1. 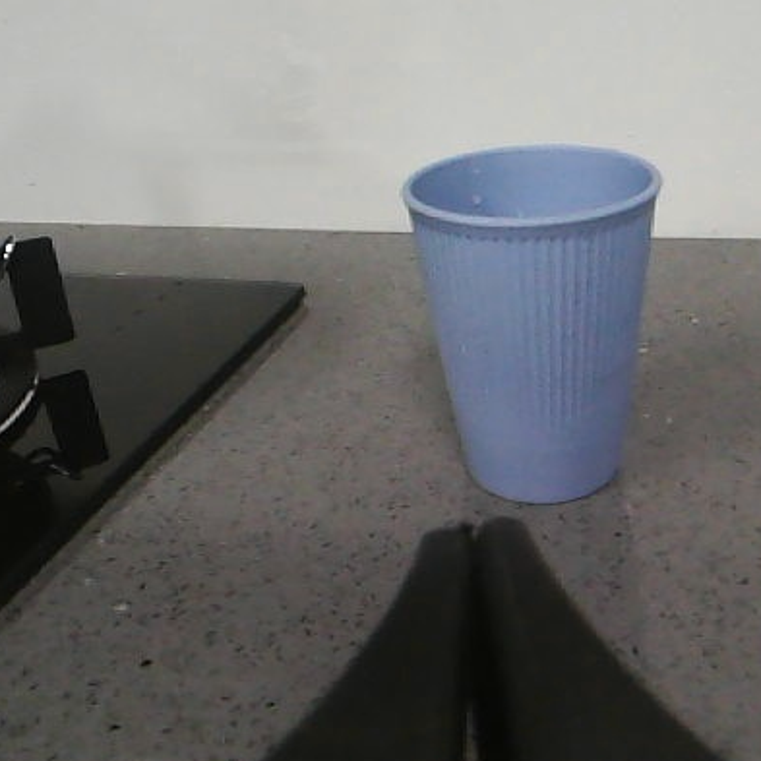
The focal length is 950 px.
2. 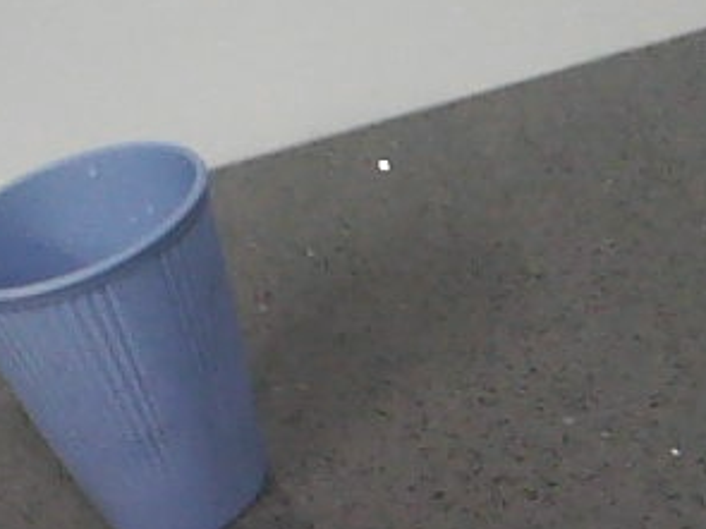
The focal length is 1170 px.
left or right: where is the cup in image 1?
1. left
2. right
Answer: 2
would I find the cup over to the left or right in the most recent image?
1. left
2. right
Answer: 1
